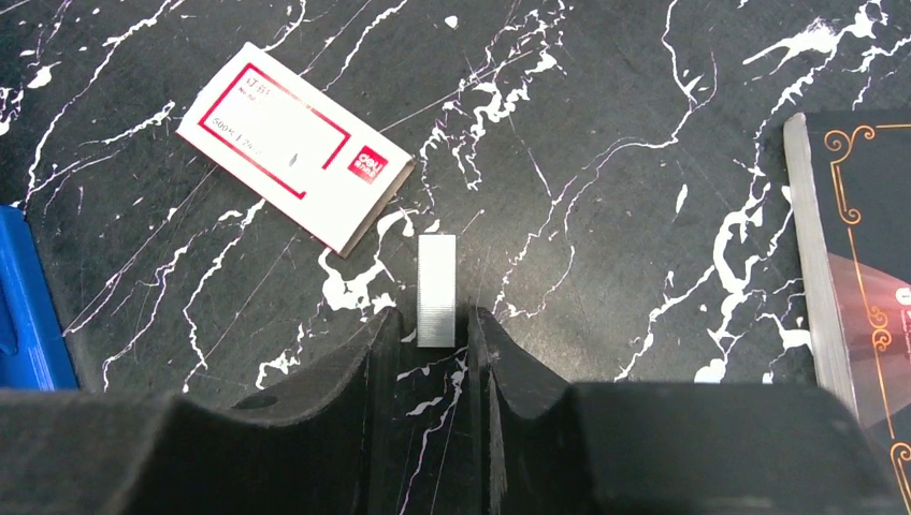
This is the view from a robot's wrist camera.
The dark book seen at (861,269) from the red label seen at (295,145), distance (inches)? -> 7in.
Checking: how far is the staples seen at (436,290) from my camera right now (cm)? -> 15cm.
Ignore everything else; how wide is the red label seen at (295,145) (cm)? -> 4cm.
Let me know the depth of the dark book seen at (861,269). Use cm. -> 15cm.
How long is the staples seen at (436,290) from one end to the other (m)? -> 0.04m.
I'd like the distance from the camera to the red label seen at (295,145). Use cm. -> 15cm.
